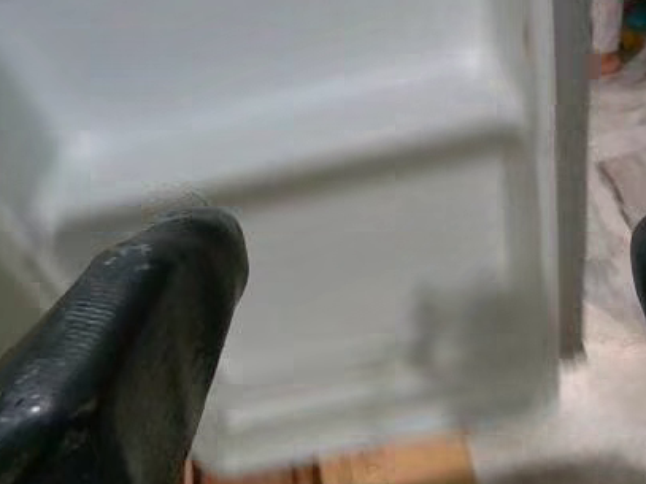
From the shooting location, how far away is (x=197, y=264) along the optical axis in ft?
0.28

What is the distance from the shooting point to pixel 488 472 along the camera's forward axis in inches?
35.19

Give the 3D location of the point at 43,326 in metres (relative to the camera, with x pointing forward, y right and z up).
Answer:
(0.071, -0.029, -0.009)

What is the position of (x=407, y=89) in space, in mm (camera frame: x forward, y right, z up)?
(383, 51, 92)

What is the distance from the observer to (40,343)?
0.07m

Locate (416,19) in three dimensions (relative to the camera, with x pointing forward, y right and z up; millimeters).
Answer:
(362, 54, 128)

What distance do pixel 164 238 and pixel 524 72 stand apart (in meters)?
0.32

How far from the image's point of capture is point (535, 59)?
344mm

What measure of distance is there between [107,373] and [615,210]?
115.3 centimetres

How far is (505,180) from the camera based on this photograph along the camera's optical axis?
40.3cm

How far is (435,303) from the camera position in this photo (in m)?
0.51

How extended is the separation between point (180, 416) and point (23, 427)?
0.03m

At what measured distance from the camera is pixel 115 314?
2.71 inches

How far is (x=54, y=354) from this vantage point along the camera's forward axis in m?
0.07

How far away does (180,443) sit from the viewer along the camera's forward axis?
8.4cm
